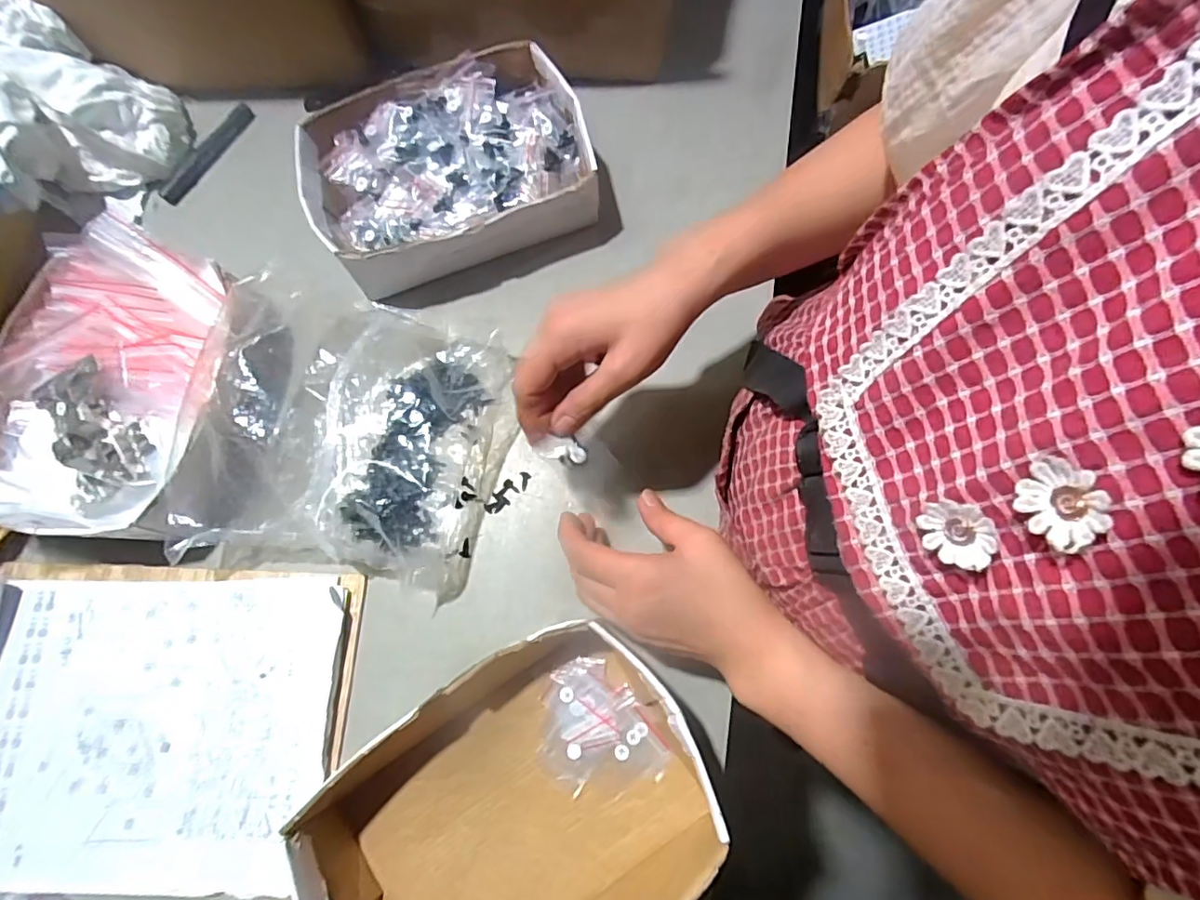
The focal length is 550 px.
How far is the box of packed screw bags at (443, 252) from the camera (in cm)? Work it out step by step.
Edge pixels: (305, 218), (585, 119)
Real span ≈ 28.0 cm
Span in pixels = √((585 - 305)² + (218 - 119)²) = 297 px
Distance from the camera = focal length · real span / span in pixels = 550 · 28.0 / 297 = 51.9 cm
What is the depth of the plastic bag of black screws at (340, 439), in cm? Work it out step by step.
Edge pixels: (188, 398), (495, 487)
Real span ≈ 25.1 cm
Span in pixels = √((495 - 188)² + (487 - 398)²) = 320 px
Distance from the camera = focal length · real span / span in pixels = 550 · 25.1 / 320 = 43.1 cm
